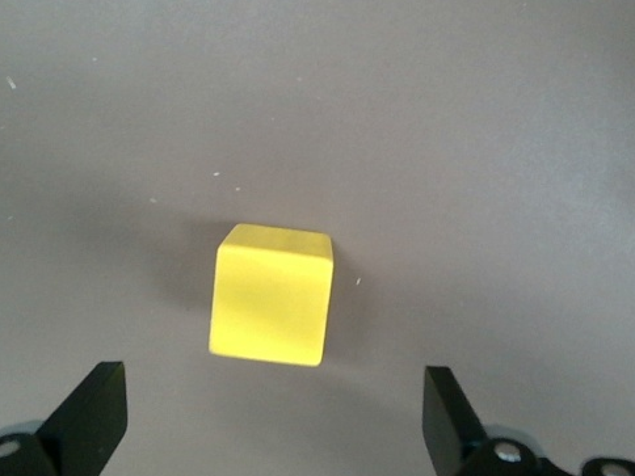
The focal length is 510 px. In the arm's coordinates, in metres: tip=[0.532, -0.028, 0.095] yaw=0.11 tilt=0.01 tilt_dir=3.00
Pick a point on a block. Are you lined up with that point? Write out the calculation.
Block: pixel (270, 293)
Going straight down, the gripper lands at: (286, 321)
Error right in the picture ≈ -0.007 m
Error up in the picture ≈ 0.012 m
Picture right, in the arm's axes = (cos(yaw), sin(yaw)) = (cos(0.11), sin(0.11)) = (0.994, 0.110)
Picture up, in the arm's axes = (-sin(yaw), cos(yaw)) = (-0.110, 0.994)
Move = error right · picture right + error up · picture up = -0.007 · (0.994, 0.110) + 0.012 · (-0.110, 0.994) = (-0.008, 0.011) m
New position = tip + move = (0.532, -0.028) + (-0.008, 0.011) = (0.524, -0.017) m
Distance to move = √((-0.008)² + 0.011²) = 0.014 m
Lined up (within 0.02 m)? 0.014 < 0.02, so yes
